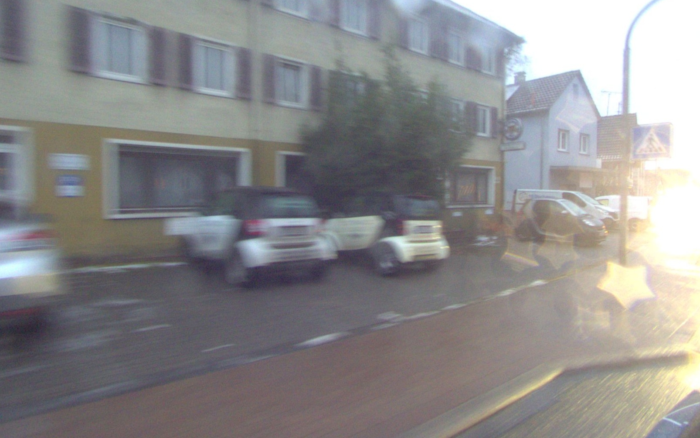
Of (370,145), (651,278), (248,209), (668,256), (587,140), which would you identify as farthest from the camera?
(587,140)

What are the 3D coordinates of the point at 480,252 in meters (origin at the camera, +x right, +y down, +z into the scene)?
(3.46, 0.85, 11.75)

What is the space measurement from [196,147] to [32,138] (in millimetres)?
3166

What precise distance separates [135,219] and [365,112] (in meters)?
5.75

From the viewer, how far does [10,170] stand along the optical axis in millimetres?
7863

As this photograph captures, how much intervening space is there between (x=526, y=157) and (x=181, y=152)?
21.8 metres

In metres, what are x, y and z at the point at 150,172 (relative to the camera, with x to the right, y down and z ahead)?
(-4.45, -0.99, 9.40)

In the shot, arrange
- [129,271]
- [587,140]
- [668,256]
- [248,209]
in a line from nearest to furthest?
[248,209] < [129,271] < [668,256] < [587,140]

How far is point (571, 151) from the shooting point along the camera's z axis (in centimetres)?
2658

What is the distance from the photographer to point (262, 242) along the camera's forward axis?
6.46m

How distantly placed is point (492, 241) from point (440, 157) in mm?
4831

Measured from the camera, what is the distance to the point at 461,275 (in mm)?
8407

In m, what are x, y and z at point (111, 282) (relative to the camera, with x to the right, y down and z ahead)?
(-3.71, 0.95, 6.60)

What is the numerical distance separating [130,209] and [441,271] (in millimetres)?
6707

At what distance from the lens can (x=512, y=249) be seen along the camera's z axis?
1266 cm

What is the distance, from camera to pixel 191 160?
1042 centimetres

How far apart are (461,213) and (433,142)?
6.68 metres

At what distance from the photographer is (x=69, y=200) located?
8.28 m

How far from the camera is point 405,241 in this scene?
798 centimetres

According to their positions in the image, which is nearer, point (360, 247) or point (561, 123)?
point (360, 247)

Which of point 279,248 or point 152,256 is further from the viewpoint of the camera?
point 152,256

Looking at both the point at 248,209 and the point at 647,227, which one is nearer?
the point at 248,209

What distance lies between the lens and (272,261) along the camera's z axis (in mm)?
6512
